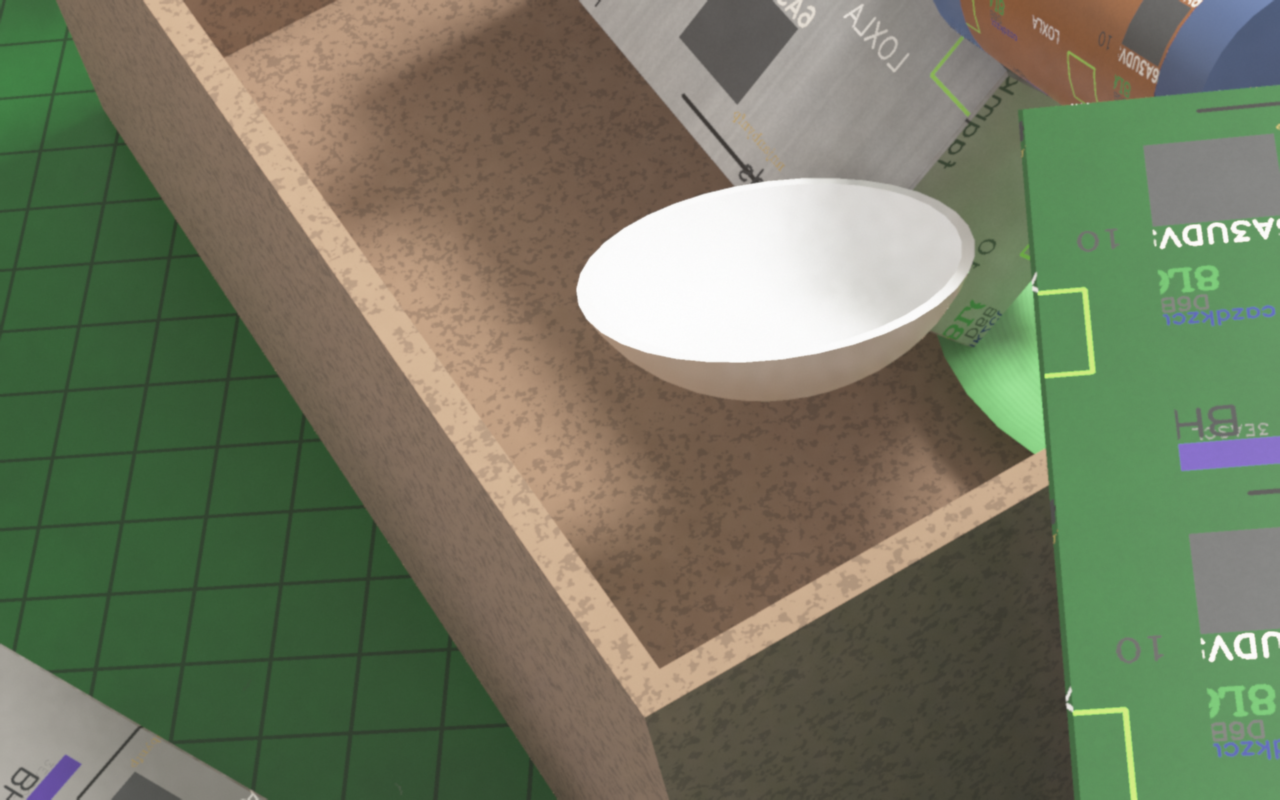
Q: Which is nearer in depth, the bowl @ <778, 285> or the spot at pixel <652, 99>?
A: The bowl @ <778, 285> sits closer.
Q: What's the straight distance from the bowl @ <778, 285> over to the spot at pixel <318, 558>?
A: roughly 15.8 centimetres
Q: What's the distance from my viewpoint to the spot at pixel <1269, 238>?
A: The depth is 45.2 centimetres.
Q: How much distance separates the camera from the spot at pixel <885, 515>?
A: It's 77.1 centimetres away.
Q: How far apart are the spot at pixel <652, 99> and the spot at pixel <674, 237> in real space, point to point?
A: Around 16.1 centimetres.
